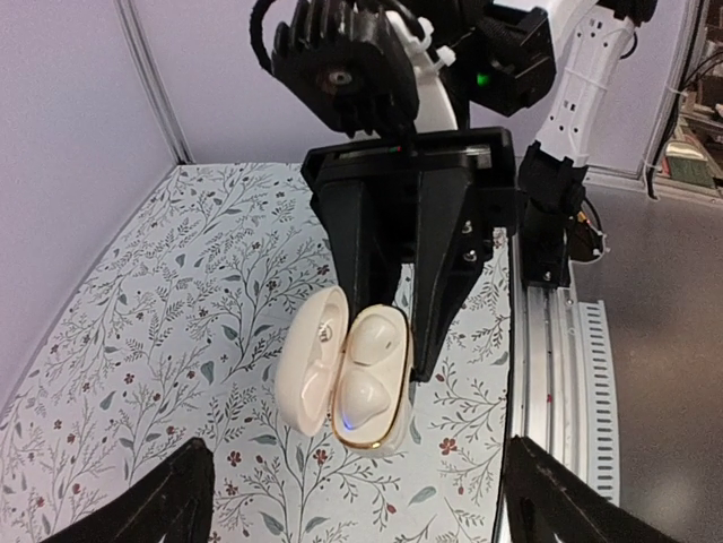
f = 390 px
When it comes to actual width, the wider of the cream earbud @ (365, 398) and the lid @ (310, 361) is the lid.
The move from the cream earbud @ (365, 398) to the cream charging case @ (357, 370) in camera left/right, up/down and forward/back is 2 mm left, 6 mm up and 9 mm forward.
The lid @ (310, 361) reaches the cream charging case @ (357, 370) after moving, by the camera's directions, 14 mm right, 4 mm down and 4 mm forward.
